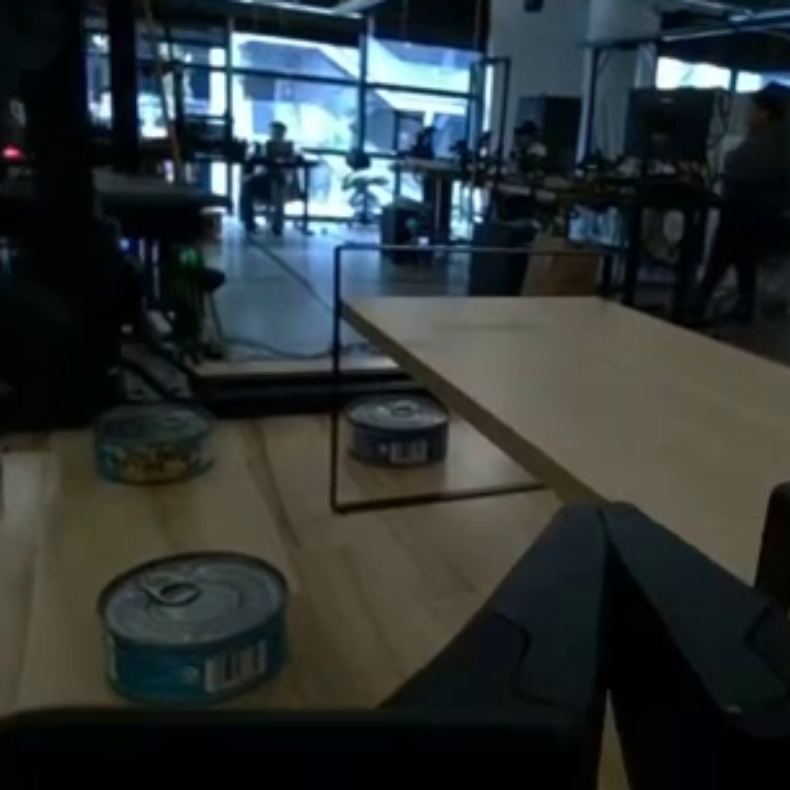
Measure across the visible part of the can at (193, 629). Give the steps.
Actual size ≈ 7.6 cm
Endpoints: (104, 629), (282, 629)
Apparent size = 282 − 104 = 178 px
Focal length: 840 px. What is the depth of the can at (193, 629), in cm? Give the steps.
Depth = focal length × actual size ÷ apparent size = 840 × 7.6 ÷ 178 = 35.9 cm
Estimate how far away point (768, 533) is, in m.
0.197
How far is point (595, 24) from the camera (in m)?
4.071
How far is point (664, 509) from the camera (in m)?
0.251
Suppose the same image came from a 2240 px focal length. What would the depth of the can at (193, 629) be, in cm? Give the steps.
Depth = focal length × actual size ÷ apparent size = 2240 × 7.6 ÷ 178 = 95.6 cm
